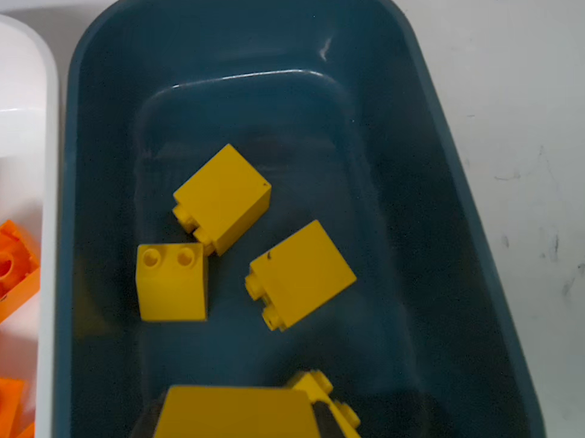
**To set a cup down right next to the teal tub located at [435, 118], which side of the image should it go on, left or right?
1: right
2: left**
1

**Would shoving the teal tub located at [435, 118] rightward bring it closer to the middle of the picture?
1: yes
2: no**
2

